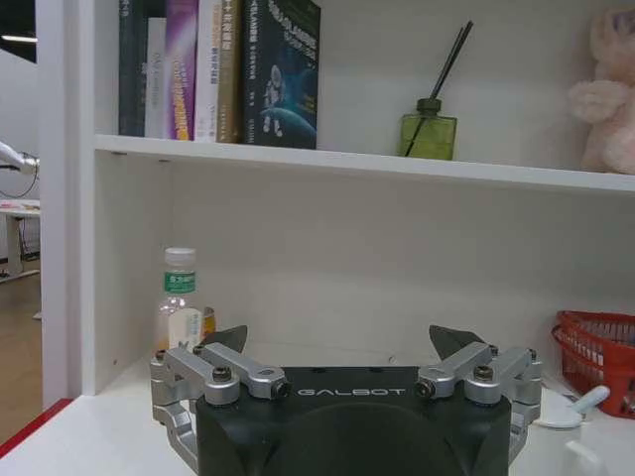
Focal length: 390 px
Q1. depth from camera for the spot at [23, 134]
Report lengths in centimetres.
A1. Depth: 404.9cm.

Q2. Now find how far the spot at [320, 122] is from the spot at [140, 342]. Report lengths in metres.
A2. Somewhere around 0.483m.

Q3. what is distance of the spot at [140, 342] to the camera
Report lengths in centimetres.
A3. 64.2cm.

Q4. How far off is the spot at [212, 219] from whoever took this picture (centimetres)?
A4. I'd say 72.1cm.

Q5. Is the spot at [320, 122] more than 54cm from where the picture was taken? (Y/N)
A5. Y

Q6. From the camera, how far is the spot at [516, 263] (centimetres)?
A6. 70.6cm.

